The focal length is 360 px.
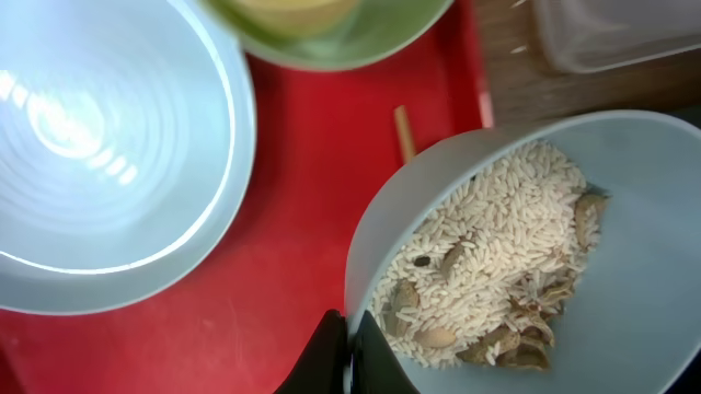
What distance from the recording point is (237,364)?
0.212m

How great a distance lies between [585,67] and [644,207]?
0.392 feet

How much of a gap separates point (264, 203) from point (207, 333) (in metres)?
0.085

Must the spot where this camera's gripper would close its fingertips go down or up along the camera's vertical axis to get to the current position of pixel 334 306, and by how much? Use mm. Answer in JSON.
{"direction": "down", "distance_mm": 32}

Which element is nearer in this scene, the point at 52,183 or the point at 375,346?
the point at 375,346

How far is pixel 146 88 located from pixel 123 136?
0.090ft

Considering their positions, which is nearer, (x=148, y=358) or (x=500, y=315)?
(x=500, y=315)

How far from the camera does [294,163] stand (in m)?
0.194

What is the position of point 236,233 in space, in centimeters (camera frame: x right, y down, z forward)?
(-6.2, 2.1, 19.7)

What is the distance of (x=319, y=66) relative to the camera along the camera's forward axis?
13.9 cm

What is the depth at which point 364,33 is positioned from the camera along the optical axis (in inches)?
6.36

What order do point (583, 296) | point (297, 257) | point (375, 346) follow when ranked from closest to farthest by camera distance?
1. point (375, 346)
2. point (583, 296)
3. point (297, 257)

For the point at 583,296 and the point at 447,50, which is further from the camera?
the point at 447,50

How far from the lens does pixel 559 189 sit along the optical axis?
0.386 ft

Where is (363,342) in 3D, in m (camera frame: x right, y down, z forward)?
(0.003, 0.030, 0.073)

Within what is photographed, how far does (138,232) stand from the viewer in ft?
0.618

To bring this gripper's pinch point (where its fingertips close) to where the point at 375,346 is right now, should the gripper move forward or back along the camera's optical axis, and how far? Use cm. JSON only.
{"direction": "back", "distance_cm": 2.4}

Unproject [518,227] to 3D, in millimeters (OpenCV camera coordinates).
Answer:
(58, 11, 119)

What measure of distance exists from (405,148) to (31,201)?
0.196 m

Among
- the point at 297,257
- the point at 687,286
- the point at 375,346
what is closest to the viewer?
the point at 375,346

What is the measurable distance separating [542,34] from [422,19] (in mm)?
94

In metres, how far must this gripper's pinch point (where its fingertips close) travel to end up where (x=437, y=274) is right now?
0.042

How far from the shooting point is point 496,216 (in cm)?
11.7

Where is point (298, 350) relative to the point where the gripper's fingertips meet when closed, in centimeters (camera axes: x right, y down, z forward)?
(-2.9, 5.9, 12.0)

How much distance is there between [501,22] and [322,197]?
0.137m

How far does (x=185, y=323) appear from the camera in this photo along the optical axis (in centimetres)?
20.3

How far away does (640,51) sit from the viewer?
19.8cm
